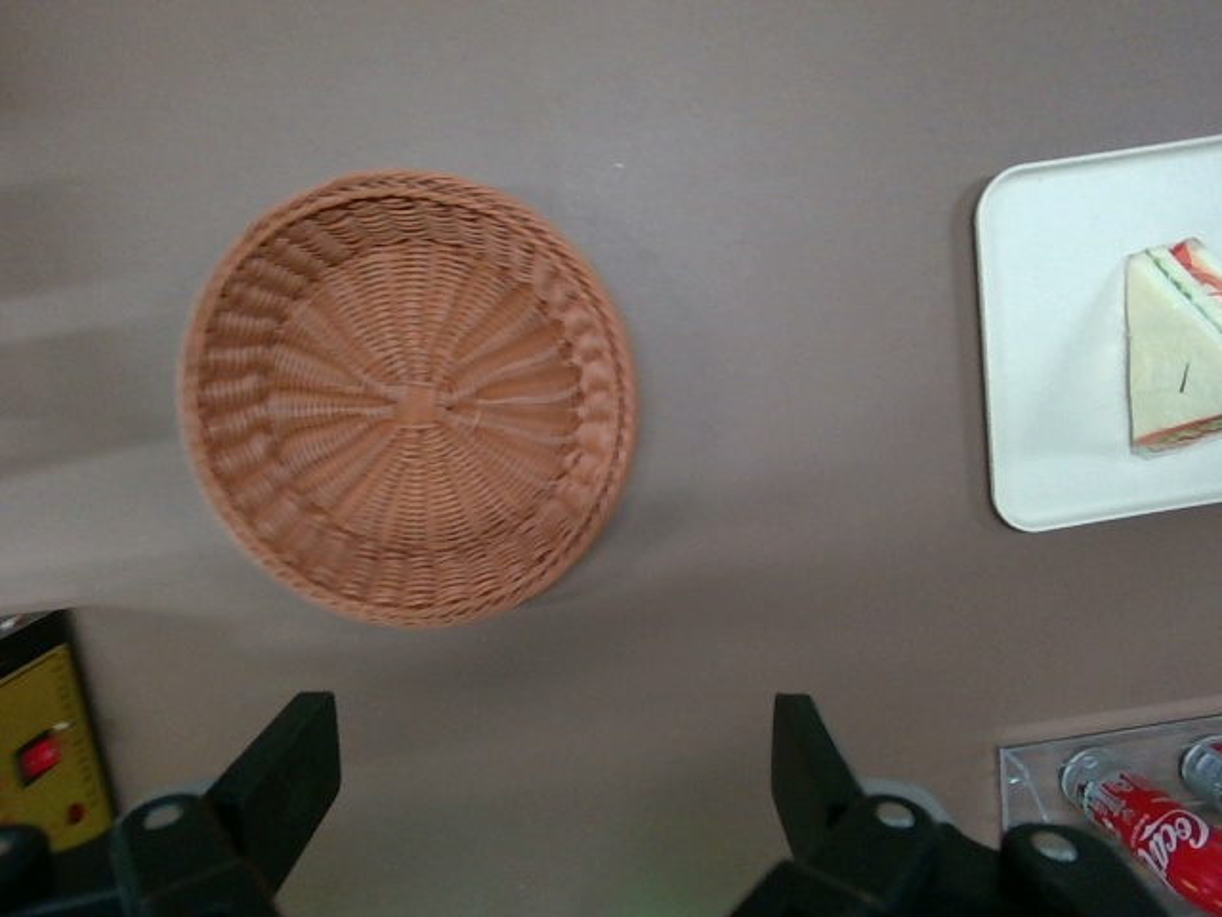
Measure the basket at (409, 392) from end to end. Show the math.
Physical span ≈ 28.9 cm
Opposite edges: (244, 234), (572, 562)
Span in pixels = sqrt((572 - 244)^2 + (562 - 234)^2) = 464 px
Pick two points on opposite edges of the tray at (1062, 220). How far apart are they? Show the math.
Physical span ≈ 26.6 cm
Opposite edges: (1097, 155), (1113, 517)
Span in pixels = sqrt((1113 - 1097)^2 + (517 - 155)^2) = 362 px
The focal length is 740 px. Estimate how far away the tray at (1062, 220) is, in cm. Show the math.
Depth = focal length * physical span / span in pixels = 740 * 26.6 / 362 = 54.4 cm
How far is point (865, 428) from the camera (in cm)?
54.5
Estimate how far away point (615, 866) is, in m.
0.596
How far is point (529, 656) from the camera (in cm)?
56.2
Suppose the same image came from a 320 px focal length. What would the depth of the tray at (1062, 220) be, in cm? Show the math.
Depth = focal length * physical span / span in pixels = 320 * 26.6 / 362 = 23.5 cm
